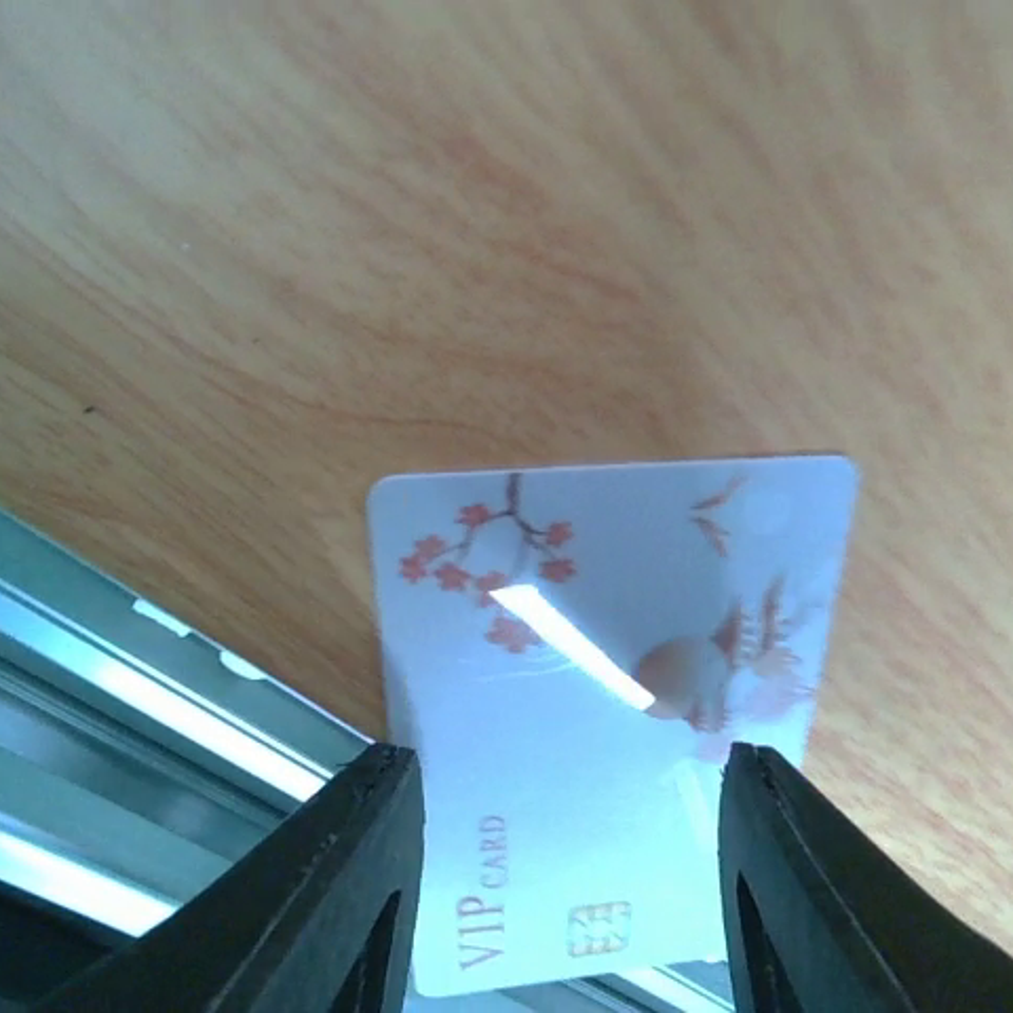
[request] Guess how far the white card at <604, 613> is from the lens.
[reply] 9.4 cm
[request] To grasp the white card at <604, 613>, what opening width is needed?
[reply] 5.3 cm
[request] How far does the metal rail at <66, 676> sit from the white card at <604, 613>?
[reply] 6.9 cm
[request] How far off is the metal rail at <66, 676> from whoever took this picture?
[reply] 10.4 cm
